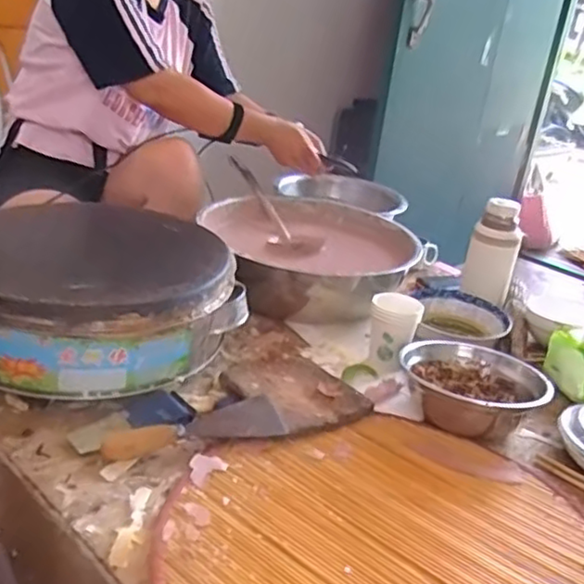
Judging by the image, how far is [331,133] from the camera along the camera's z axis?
233.1 cm

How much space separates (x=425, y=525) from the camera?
63.5 cm

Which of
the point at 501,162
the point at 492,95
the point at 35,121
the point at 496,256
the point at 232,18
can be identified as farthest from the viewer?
the point at 501,162

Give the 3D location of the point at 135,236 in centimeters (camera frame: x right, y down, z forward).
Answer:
(-20.6, -7.2, 86.1)

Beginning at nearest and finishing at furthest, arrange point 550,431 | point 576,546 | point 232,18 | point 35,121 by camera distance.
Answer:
1. point 576,546
2. point 550,431
3. point 35,121
4. point 232,18

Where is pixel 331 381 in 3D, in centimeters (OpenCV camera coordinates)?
(5.1, 11.5, 83.6)

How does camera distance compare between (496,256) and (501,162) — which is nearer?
(496,256)

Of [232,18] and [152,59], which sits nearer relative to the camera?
[152,59]

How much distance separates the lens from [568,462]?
30.49 inches

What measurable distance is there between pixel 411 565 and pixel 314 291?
19.45 inches

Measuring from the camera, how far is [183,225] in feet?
3.061

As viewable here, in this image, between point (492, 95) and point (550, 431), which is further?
point (492, 95)

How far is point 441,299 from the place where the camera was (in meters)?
1.085

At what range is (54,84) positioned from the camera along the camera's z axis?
1.226 meters

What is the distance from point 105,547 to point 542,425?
0.558m

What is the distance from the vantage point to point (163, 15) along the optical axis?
4.308ft

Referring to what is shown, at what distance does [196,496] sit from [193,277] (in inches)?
10.40

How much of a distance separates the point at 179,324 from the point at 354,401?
0.235m

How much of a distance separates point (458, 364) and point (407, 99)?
4.245ft

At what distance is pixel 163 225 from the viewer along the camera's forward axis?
0.924 meters

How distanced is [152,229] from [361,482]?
1.472 ft

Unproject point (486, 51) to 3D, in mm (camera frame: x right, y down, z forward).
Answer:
(639, -791, 2147)

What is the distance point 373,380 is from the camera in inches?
35.07
